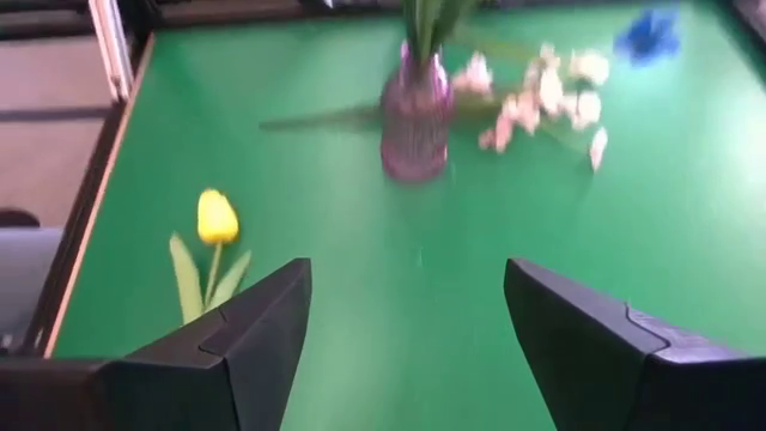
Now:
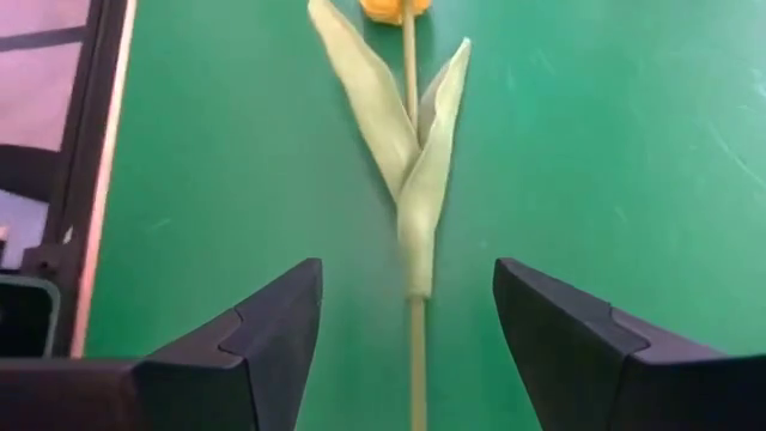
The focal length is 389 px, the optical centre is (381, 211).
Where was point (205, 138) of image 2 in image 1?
[119, 289]
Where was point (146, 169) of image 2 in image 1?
[87, 303]
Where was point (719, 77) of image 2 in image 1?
[359, 280]
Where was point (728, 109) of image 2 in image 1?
[356, 297]
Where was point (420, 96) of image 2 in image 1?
[224, 278]
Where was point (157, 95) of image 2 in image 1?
[100, 261]
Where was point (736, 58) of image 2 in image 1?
[369, 271]
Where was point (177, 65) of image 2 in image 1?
[114, 245]
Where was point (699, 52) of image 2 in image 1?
[355, 266]
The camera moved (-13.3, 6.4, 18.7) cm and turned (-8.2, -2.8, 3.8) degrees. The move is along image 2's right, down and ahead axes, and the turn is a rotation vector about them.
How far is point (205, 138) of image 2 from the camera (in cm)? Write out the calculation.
Same point in image 1: (119, 289)
Lens distortion: small
Without the rotation = (119, 289) rotated by (8.2, 2.8, -3.8) degrees = (154, 246)
Shift in y = 246 - 138 = 108 px
Pixels from centre = 246 - 211 = 35 px
Depth = (focal length * move down - pixels from centre * move ahead) / shift = (389 * 6.4 - 35 * 18.7) / 108 = (2489.6 - 654.5) / 108 = 1835.1 / 108 = 17.0 cm
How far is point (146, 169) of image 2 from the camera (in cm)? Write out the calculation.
Same point in image 1: (87, 303)
Lens distortion: small
Without the rotation = (87, 303) rotated by (8.2, 2.8, -3.8) degrees = (127, 261)
Shift in y = 261 - 169 = 92 px
Pixels from centre = 261 - 211 = 50 px
Depth = (focal length * move down - pixels from centre * move ahead) / shift = (389 * 6.4 - 50 * 18.7) / 92 = (2489.6 - 935) / 92 = 1554.6 / 92 = 16.9 cm
